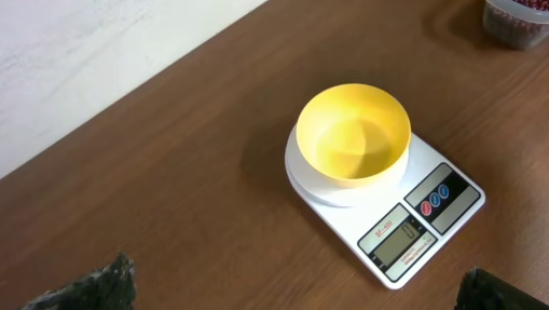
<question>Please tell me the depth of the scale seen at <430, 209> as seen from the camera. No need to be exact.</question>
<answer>The camera is 37cm from the scale seen at <430, 209>.</answer>
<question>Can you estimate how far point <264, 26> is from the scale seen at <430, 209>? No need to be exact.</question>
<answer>My estimate is 40cm.</answer>
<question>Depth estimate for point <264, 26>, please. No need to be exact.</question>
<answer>60cm, roughly.</answer>
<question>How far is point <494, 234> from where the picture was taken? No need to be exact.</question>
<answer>It's about 36cm away.</answer>
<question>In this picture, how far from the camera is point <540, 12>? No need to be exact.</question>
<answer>I'd say 40cm.</answer>
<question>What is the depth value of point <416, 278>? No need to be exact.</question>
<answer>It's about 36cm away.</answer>
